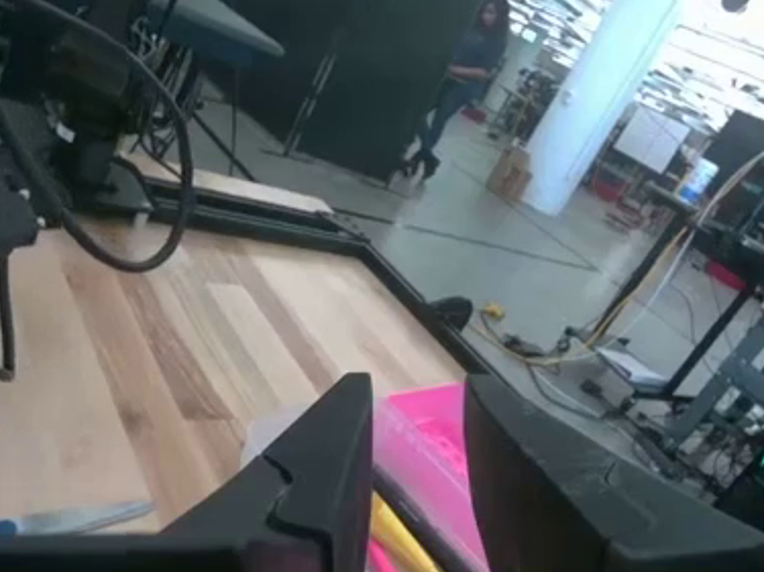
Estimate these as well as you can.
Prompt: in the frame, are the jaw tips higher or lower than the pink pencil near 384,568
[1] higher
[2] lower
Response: [1] higher

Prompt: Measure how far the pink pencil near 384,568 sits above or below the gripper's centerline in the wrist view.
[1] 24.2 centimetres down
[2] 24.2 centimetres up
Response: [1] 24.2 centimetres down

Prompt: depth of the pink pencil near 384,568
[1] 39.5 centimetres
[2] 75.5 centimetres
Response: [1] 39.5 centimetres

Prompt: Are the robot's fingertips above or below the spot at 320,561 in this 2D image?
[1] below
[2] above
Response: [2] above

